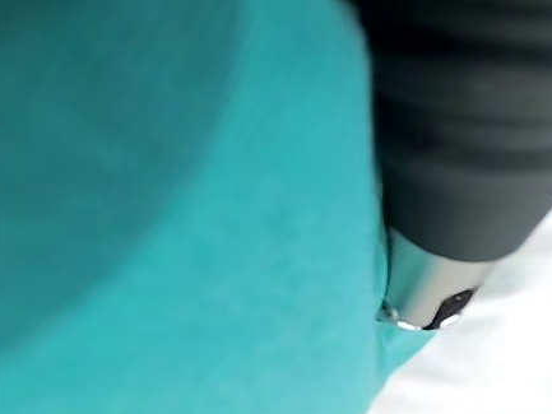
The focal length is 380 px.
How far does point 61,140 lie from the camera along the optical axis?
8.3 cm

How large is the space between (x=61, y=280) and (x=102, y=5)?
56 mm

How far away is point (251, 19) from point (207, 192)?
3.6 centimetres

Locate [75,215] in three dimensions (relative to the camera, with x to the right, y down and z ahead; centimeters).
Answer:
(-4.2, 0.2, 8.1)

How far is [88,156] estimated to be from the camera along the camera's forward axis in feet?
0.268

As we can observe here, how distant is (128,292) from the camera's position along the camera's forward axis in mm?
88

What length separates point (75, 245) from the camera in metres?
0.081

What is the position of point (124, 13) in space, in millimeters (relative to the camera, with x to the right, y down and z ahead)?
(-29, -37, 80)

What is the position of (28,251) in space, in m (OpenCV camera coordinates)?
(-0.052, 0.009, 0.080)

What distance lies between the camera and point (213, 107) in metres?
0.084

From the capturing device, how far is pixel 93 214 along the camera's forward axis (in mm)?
83

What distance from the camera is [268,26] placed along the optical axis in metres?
0.084

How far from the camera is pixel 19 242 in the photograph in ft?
0.261

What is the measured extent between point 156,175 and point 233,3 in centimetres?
3.7

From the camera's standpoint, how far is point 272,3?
0.083 metres

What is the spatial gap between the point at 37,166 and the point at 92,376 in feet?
0.163

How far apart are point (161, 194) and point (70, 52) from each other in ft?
0.102
